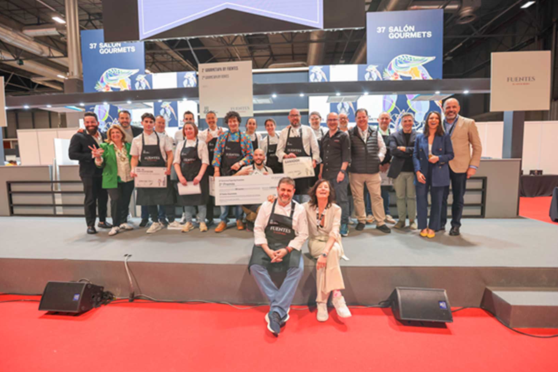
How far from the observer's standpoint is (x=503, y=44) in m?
10.3

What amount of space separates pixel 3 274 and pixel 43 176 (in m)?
2.65

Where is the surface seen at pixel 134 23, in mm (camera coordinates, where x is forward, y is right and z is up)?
(3833, -1955, 2203)

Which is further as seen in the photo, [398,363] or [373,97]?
[373,97]

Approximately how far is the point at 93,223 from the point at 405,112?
287 inches

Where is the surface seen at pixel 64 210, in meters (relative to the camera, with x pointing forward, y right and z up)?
(4.86, -3.67, -0.42)

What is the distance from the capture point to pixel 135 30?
151 inches

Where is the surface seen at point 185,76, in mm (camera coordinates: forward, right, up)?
(7847, -2592, 3035)

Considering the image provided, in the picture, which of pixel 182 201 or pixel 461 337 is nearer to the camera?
pixel 461 337

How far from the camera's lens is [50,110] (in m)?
5.00

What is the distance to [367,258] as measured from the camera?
102 inches

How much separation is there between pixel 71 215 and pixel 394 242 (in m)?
5.13

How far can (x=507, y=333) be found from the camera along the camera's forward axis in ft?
6.76

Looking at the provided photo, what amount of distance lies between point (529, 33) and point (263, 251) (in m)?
11.9

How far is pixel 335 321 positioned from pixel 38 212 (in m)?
5.40

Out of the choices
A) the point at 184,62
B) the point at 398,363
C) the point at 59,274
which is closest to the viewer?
the point at 398,363

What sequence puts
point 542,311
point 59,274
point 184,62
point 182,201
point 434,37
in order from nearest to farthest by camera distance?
point 542,311 → point 59,274 → point 182,201 → point 434,37 → point 184,62

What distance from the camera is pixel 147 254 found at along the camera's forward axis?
2.80m

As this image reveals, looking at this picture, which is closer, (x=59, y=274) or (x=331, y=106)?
(x=59, y=274)

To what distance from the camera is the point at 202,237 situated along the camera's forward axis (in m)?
3.34

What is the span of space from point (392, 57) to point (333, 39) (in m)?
3.40

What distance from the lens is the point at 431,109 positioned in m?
7.34

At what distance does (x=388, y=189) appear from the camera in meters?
4.09
